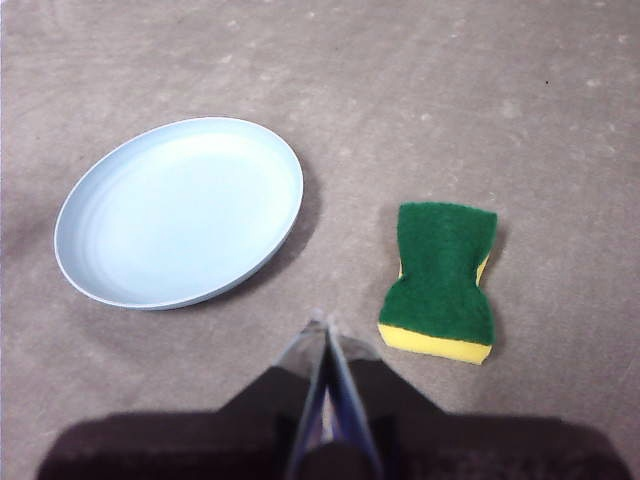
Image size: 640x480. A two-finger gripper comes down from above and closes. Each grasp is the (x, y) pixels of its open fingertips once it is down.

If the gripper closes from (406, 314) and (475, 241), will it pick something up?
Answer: No

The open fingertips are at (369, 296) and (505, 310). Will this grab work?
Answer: Yes

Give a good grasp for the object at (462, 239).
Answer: [[381, 277], [499, 293]]

